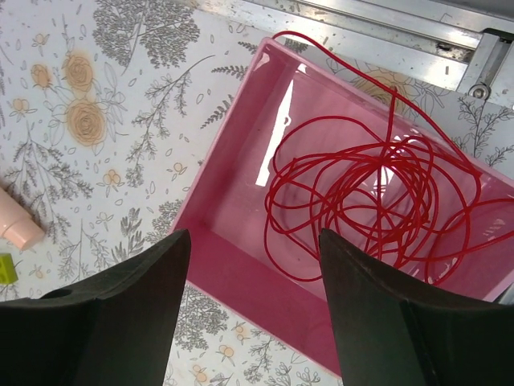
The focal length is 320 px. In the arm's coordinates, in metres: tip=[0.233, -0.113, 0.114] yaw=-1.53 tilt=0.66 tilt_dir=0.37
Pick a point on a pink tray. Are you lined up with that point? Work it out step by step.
Pink tray: pixel (284, 92)
Spot straight below the gripper: (286, 190)
Error right in the image ≈ -0.003 m
Error up in the image ≈ 0.072 m
Image right, in the arm's axes = (cos(yaw), sin(yaw)) = (cos(-1.53), sin(-1.53)) = (0.041, -0.999)
Image up, in the arm's axes = (-sin(yaw), cos(yaw)) = (0.999, 0.041)
Move = error right × image right + error up × image up = -0.003 × (0.041, -0.999) + 0.072 × (0.999, 0.041) = (0.072, 0.006) m
Target = tip + move = (0.233, -0.113) + (0.072, 0.006) = (0.305, -0.107) m
Distance to move = √(0.072² + 0.006²) = 0.072 m
Lined up (within 0.02 m)? 0.072 ≥ 0.02, so no
